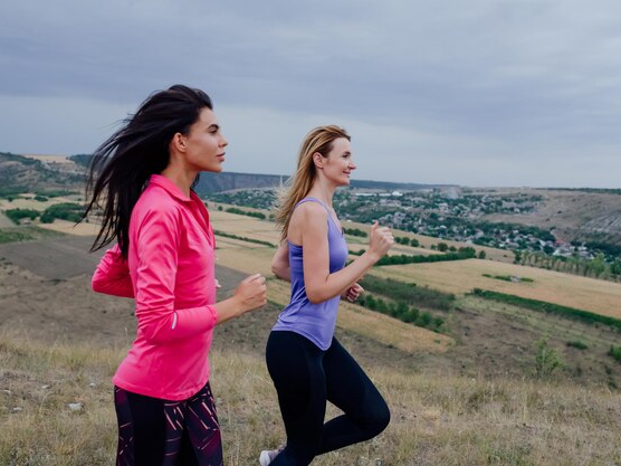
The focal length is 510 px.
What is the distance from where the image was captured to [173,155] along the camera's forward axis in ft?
7.11

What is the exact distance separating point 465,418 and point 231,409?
2.38 metres

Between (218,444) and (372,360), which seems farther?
(372,360)

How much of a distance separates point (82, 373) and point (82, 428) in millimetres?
2175

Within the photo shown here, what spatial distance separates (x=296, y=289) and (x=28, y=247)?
158ft

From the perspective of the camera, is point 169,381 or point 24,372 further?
point 24,372

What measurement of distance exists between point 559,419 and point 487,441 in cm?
167

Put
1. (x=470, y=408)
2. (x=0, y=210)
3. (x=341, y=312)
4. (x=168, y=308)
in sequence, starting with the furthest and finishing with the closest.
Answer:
(x=0, y=210)
(x=341, y=312)
(x=470, y=408)
(x=168, y=308)

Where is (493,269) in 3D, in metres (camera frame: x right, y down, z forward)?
(19.00, 3.83, 53.11)

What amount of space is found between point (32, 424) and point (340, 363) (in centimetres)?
278

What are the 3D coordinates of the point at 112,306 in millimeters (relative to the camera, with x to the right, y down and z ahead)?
(-12249, 4558, 31824)

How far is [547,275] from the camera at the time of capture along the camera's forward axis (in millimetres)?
52515

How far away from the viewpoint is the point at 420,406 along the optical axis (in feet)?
18.3

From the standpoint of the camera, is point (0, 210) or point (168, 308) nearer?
point (168, 308)

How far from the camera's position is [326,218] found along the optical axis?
8.81 ft

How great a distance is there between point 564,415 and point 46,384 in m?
5.64

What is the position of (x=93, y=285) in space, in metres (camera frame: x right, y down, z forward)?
(-1.02, 0.25, 2.41)

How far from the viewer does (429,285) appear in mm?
44139

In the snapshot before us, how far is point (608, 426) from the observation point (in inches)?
210

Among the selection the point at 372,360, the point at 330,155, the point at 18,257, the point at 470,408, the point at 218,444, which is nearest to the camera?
the point at 218,444

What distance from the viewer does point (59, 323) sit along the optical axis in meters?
27.7

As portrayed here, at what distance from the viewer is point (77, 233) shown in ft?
175

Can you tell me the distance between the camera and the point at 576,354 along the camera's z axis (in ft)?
101
